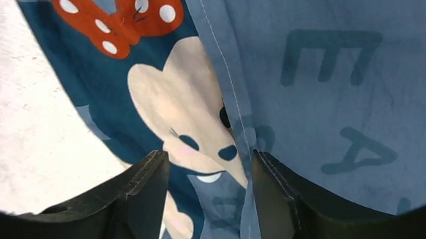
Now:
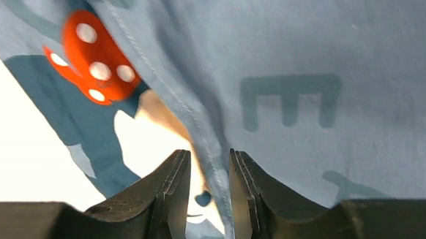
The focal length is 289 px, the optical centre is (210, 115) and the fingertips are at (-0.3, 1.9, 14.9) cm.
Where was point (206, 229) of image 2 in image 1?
[219, 190]
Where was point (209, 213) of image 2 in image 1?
[232, 167]
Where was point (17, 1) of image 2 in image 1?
out of view
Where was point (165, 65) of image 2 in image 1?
[216, 4]
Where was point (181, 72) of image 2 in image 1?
[229, 15]
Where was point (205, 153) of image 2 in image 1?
[234, 110]
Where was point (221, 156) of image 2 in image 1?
[251, 115]
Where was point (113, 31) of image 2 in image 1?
out of view
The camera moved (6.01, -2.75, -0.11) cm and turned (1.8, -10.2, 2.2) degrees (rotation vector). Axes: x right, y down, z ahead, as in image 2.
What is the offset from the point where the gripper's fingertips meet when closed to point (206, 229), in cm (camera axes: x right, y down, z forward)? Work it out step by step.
In image 1: (219, 190)
Lens distortion: small
Corrected for the turn = (219, 190) rotated by (-1.8, 10.2, -2.2) degrees = (275, 200)
Parallax in x = 275 - 206 = 69 px
Pixels from centre = 275 - 210 = 65 px
Depth = (focal length * move right - pixels from centre * move ahead) / parallax = (289 * 6.01 - 65 * (-0.11)) / 69 = (1736.89 - (-7.15)) / 69 = 1744.04 / 69 = 25.3 cm
Right of the camera = (x - centre x) * depth / focal length = (206 - 210) * 25.3 / 289 = -0.4 cm
Down from the camera = (y - centre y) * depth / focal length = (229 - 115) * 25.3 / 289 = 10.0 cm
From the fingertips = (right, down, depth) - fingertips = (-0.4, 10.0, 25.3) - (-0.3, 1.9, 14.9) = (-0.1, 8.1, 10.4) cm
Between the fingers? no
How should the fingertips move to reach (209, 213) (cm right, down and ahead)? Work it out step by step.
In image 1: (232, 167)
Lens distortion: small
Corrected for the turn = (232, 167) rotated by (-1.8, 10.2, -2.2) degrees = (288, 176)
Parallax in x = 288 - 209 = 79 px
Pixels from centre = 288 - 210 = 78 px
Depth = (focal length * move right - pixels from centre * move ahead) / parallax = (289 * 6.01 - 78 * (-0.11)) / 79 = (1736.89 - (-8.58)) / 79 = 1745.47 / 79 = 22.1 cm
Right of the camera = (x - centre x) * depth / focal length = (209 - 210) * 22.1 / 289 = -0.1 cm
Down from the camera = (y - centre y) * depth / focal length = (213 - 115) * 22.1 / 289 = 7.5 cm
From the fingertips = (right, down, depth) - fingertips = (-0.1, 7.5, 22.1) - (-0.3, 1.9, 14.9) = (0.2, 5.6, 7.2) cm
Between the fingers? no
